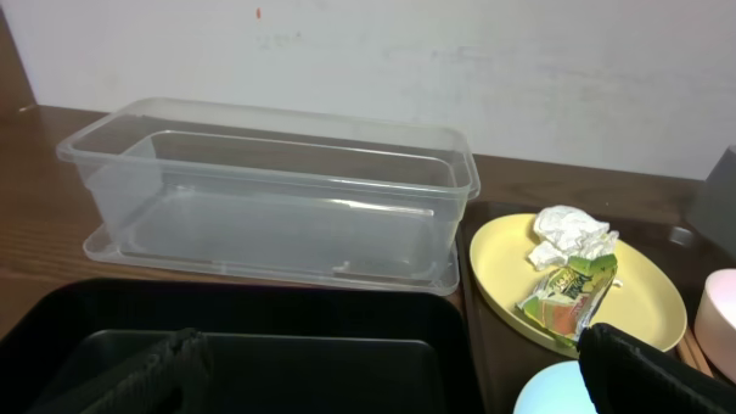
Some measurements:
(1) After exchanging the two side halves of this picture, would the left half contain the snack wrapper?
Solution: Yes
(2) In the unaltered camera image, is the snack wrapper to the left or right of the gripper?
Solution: Right
